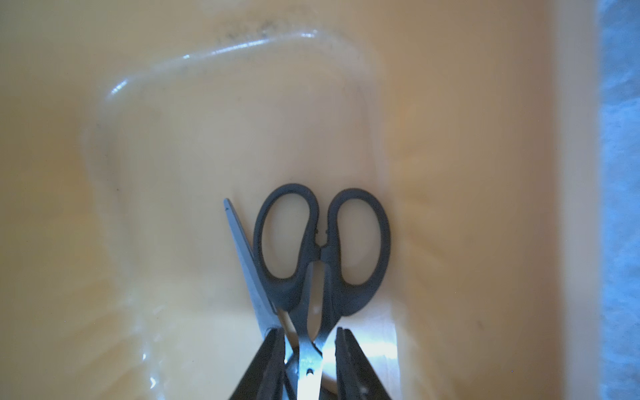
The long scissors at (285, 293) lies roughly 2.0cm from the fingertips.
